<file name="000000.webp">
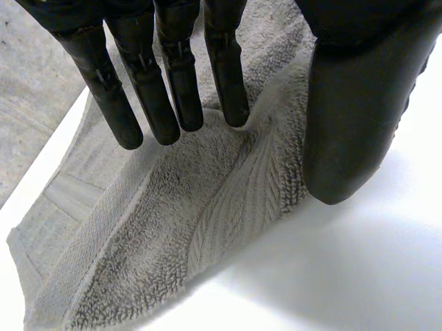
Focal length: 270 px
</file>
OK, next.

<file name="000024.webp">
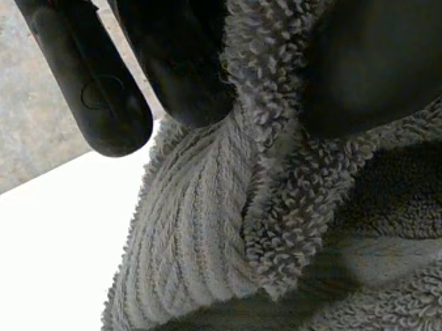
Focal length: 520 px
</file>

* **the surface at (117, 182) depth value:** 53 centimetres.
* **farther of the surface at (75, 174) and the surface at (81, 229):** The surface at (75, 174).
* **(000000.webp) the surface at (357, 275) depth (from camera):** 12 centimetres.
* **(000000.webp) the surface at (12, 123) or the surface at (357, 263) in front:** The surface at (357, 263).
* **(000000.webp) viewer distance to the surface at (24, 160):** 52 centimetres.
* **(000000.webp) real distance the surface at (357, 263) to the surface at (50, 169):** 49 centimetres.
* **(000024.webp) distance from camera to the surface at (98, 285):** 41 centimetres.
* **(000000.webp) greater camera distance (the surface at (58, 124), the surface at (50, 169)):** The surface at (58, 124).
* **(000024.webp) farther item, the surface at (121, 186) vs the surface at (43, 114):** The surface at (43, 114).
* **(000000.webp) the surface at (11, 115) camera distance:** 51 centimetres.
